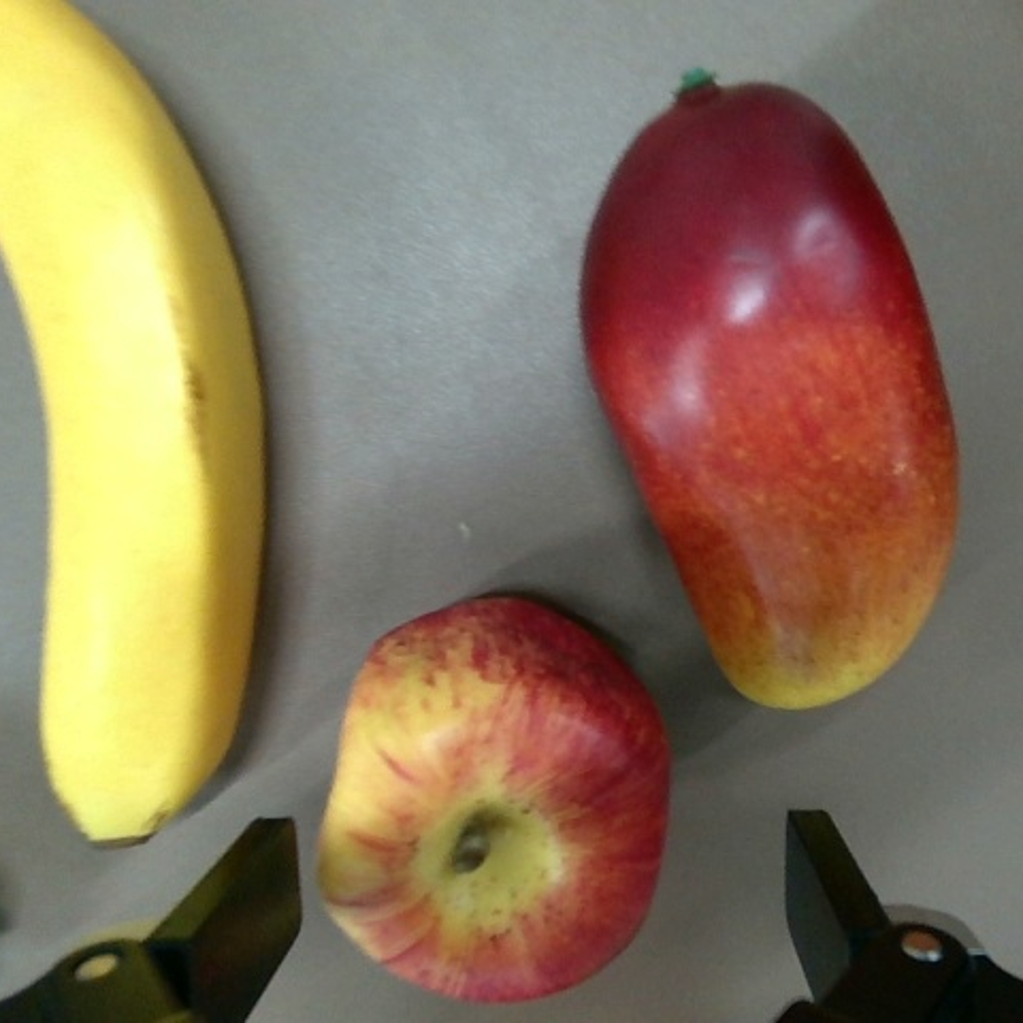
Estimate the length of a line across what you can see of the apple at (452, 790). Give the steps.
Real span: about 5.8 cm
Endpoints: (338, 766), (663, 834)
Span in pixels = sqrt((663 - 338)^2 + (834 - 766)^2) = 332 px
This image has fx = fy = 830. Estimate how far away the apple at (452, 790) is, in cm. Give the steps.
Depth = focal length * real span / span in pixels = 830 * 5.8 / 332 = 14.5 cm
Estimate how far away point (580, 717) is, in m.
0.144
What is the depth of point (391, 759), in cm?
13.7
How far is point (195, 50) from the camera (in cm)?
17.4
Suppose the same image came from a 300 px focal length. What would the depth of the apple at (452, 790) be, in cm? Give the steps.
Depth = focal length * real span / span in pixels = 300 * 5.8 / 332 = 5.2 cm
